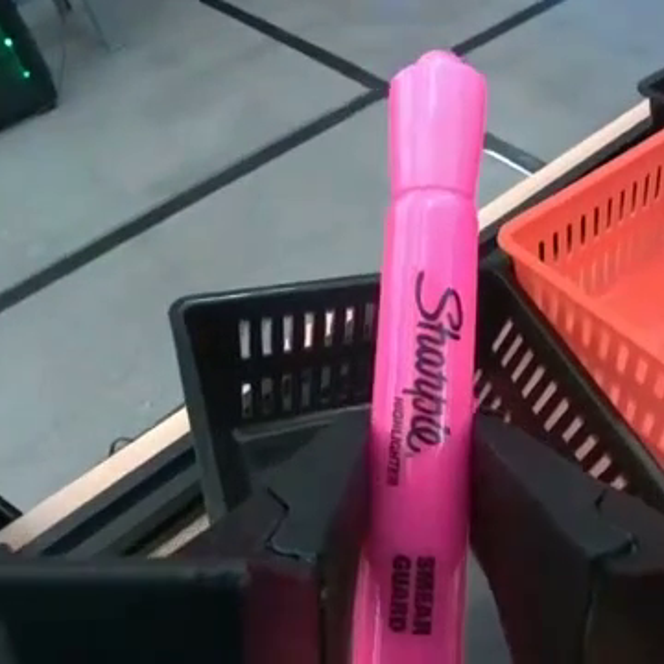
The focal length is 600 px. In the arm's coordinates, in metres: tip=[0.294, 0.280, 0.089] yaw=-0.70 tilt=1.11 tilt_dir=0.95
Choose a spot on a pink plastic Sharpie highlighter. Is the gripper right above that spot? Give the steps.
Pink plastic Sharpie highlighter: at (408, 609)
Where the gripper would land: (420, 441)
Error right in the picture: about -0.004 m
Error up in the picture: about -0.029 m
Picture right, in the arm's axes = (cos(yaw), sin(yaw)) = (cos(-0.70), sin(-0.70)) = (0.765, -0.644)
Picture up, in the arm's axes = (-sin(yaw), cos(yaw)) = (0.644, 0.765)
Move = error right * picture right + error up * picture up = -0.004 * (0.765, -0.644) + (-0.029) * (0.644, 0.765) = (-0.022, -0.020) m
New position = tip + move = (0.294, 0.280) + (-0.022, -0.020) = (0.272, 0.260) m
Distance to move = sqrt((-0.022)^2 + (-0.020)^2) = 0.030 m
Lined up (within 0.02 m)? 0.030 >= 0.02, so no
